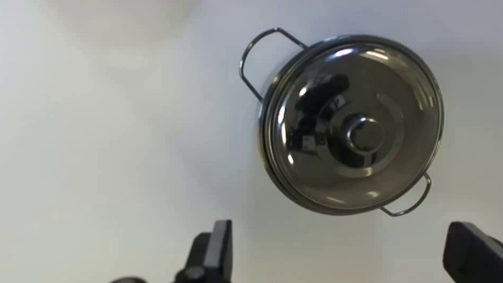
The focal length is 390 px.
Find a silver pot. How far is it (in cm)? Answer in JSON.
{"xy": [351, 112], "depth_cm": 18.7}
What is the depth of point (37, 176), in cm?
27.0
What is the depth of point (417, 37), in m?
0.251
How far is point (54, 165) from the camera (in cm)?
26.9
